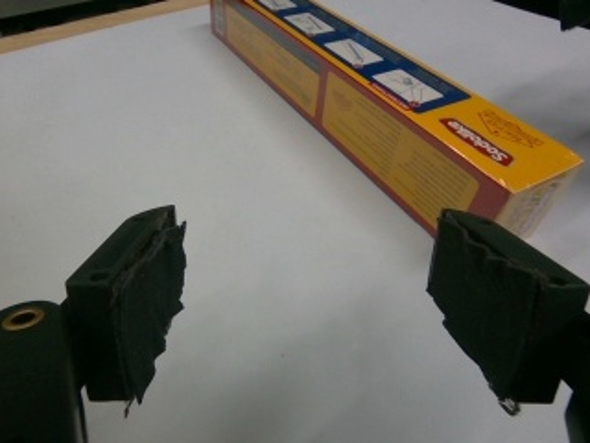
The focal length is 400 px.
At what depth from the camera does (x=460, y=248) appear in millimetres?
93

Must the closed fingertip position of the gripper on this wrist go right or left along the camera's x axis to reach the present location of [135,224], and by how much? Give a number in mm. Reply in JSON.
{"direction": "left", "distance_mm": 39}

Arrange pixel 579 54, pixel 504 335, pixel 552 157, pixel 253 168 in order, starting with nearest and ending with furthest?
pixel 504 335
pixel 552 157
pixel 253 168
pixel 579 54

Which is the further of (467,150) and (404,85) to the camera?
(404,85)

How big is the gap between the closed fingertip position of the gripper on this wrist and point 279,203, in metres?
0.13

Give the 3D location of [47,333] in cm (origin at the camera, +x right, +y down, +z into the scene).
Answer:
(-3.9, 1.8, 6.0)

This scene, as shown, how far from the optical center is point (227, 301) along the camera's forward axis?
19.3 centimetres

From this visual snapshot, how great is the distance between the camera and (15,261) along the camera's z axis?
20.0cm

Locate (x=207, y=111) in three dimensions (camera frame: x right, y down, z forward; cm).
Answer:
(-6.8, -8.5, 30.7)

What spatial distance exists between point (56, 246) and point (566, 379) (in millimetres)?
223

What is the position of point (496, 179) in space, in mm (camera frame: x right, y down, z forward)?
(88, -18, 182)

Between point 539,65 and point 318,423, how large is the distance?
1.285 feet

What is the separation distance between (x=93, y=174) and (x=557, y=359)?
255 millimetres

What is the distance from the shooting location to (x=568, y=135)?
0.31 meters

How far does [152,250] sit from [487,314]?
70 millimetres

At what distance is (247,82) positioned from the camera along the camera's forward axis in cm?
34.1

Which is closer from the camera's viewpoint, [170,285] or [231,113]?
[170,285]

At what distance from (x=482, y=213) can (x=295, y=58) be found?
0.17 metres

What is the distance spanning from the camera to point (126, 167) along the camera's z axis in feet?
0.84

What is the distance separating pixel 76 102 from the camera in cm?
30.7

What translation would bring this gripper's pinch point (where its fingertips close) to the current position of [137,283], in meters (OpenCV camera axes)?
(-0.032, 0.004, -0.041)

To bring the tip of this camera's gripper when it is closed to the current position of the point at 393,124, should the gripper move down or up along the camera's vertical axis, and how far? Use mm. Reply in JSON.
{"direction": "up", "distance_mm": 61}

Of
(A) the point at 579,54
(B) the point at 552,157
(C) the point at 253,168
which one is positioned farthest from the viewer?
(A) the point at 579,54

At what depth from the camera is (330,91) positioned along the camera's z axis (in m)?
0.26

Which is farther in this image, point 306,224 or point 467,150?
point 306,224

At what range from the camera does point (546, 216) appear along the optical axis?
0.25 metres

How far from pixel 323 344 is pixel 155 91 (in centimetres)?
25.2
